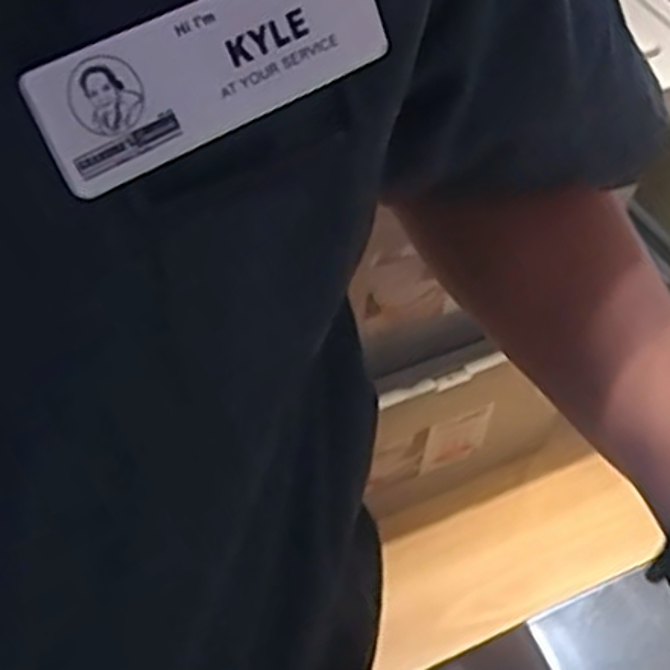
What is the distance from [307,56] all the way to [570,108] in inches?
5.37

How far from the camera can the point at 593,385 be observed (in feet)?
1.24

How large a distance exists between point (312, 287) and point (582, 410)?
0.615ft

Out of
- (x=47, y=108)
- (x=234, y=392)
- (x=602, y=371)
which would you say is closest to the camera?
(x=47, y=108)

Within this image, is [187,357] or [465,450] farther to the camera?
[465,450]

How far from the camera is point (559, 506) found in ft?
4.68

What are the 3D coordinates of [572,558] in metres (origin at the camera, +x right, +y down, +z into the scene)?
(0.355, 0.335, 1.380)

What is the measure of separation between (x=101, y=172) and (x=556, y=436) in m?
1.41

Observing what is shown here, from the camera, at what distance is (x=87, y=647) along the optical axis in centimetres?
27.5

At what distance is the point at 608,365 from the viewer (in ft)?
1.21

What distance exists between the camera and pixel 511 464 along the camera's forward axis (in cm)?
151.4

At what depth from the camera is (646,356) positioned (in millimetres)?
360

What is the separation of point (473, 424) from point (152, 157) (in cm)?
120.8

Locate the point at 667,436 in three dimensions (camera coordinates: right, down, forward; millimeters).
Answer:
(127, 39, 352)

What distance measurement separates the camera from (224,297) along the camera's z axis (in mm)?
223

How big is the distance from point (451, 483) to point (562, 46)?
4.104ft

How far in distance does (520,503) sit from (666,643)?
96.6 centimetres

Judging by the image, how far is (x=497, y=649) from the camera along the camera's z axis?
586mm

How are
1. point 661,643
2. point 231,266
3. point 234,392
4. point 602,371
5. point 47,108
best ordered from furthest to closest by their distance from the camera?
1. point 661,643
2. point 602,371
3. point 234,392
4. point 231,266
5. point 47,108

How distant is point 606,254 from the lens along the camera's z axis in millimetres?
373

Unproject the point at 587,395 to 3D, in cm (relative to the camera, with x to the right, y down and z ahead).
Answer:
(10.5, 2.5, 38.3)

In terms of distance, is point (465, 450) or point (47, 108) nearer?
point (47, 108)
